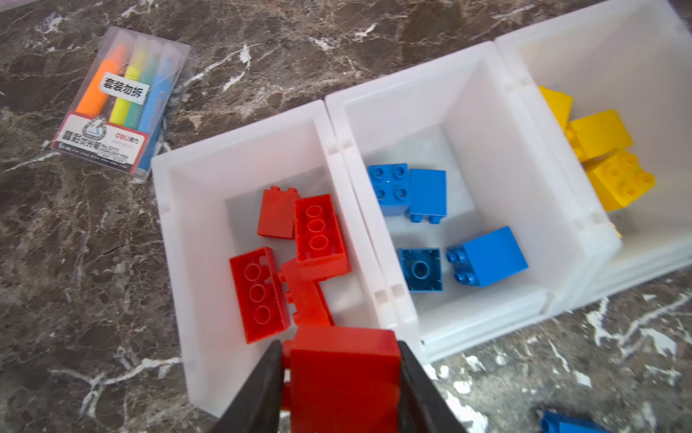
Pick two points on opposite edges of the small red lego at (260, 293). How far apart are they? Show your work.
True span ≈ 3.6 cm
Endpoints: (237, 299), (281, 289)
Span in the image = √((281 - 237)² + (299 - 289)²) = 45 px
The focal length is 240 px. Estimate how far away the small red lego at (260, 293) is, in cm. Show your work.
Depth = focal length · true span / span in the image = 240 · 3.6 / 45 = 19.2 cm
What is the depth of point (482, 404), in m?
0.19
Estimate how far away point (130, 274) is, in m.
0.23
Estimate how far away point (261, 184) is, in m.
0.23
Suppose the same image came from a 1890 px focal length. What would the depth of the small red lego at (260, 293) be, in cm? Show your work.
Depth = focal length · true span / span in the image = 1890 · 3.6 / 45 = 151.2 cm
